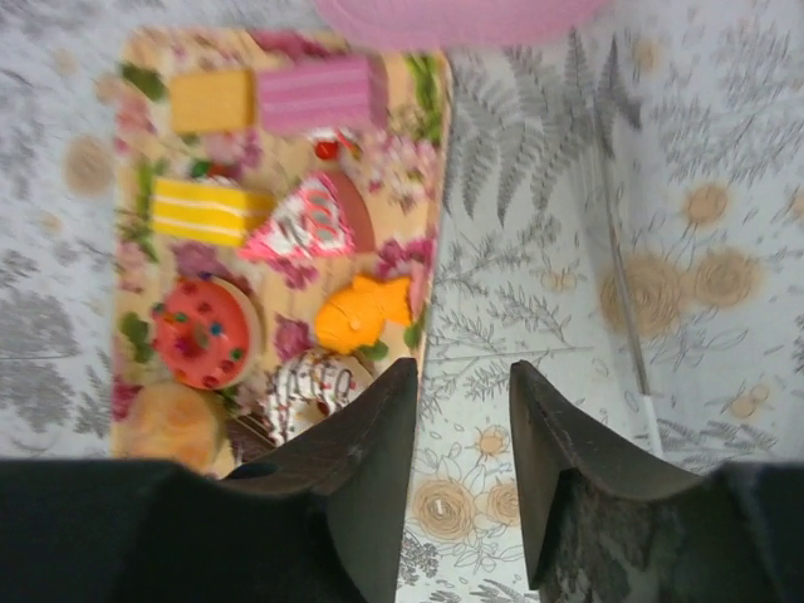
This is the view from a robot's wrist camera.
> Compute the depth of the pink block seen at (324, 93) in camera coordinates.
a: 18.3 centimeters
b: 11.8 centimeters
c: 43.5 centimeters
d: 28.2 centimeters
d: 28.2 centimeters
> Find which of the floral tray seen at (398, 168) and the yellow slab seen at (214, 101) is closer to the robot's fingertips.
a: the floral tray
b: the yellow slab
a: the floral tray
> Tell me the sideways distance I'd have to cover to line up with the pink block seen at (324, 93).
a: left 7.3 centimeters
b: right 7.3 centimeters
a: left 7.3 centimeters
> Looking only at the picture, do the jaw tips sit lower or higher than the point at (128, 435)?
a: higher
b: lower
a: higher
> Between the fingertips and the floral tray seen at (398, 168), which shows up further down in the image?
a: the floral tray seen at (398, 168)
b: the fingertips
b: the fingertips
